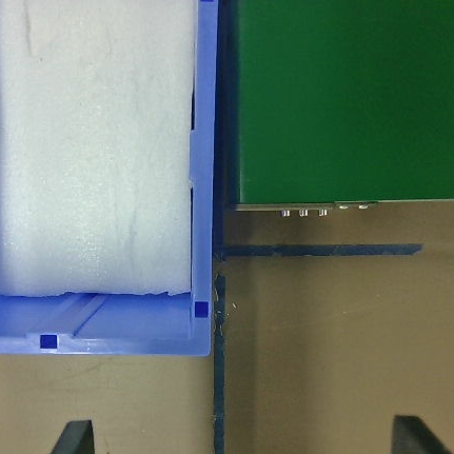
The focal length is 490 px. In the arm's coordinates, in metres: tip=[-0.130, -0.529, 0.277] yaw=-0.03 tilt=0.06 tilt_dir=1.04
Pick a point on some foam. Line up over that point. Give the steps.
Foam: pixel (89, 78)
Spot straight below the gripper: (216, 330)
Gap right in the image ≈ -0.095 m
Gap up in the image ≈ 0.185 m
Image right, in the arm's axes = (cos(yaw), sin(yaw)) = (cos(-0.03), sin(-0.03)) = (1.000, -0.030)
Image up, in the arm's axes = (-sin(yaw), cos(yaw)) = (0.030, 1.000)
Move = gap right × image right + gap up × image up = -0.095 × (1.000, -0.030) + 0.185 × (0.030, 1.000) = (-0.089, 0.188) m
New position = tip + move = (-0.130, -0.529) + (-0.089, 0.188) = (-0.219, -0.341) m
Distance to move = √((-0.089)² + 0.188²) = 0.208 m
Already lined up (within 0.02 m)? 0.208 ≥ 0.02, so no
